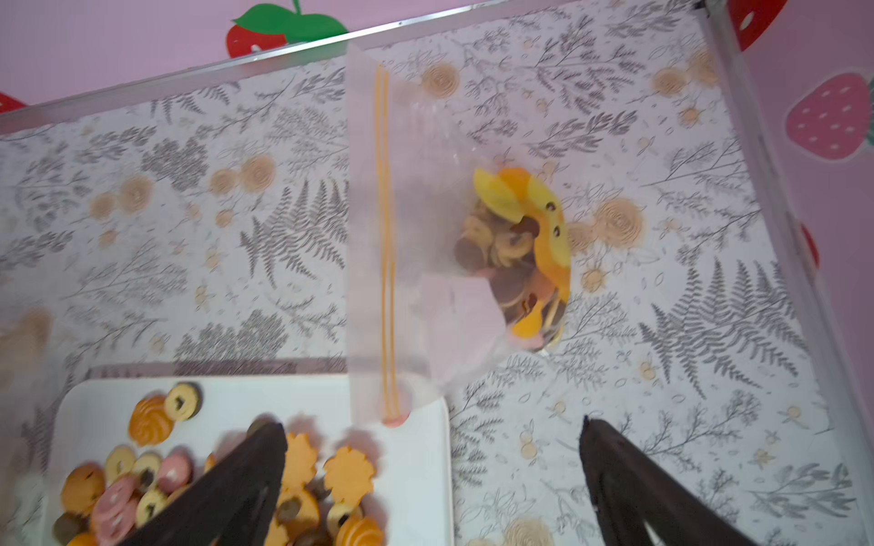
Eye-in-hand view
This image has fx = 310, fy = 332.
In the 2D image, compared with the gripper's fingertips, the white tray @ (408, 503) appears lower.
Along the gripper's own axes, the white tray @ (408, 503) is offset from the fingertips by 2.1 cm left, 19.5 cm down and 8.6 cm forward.
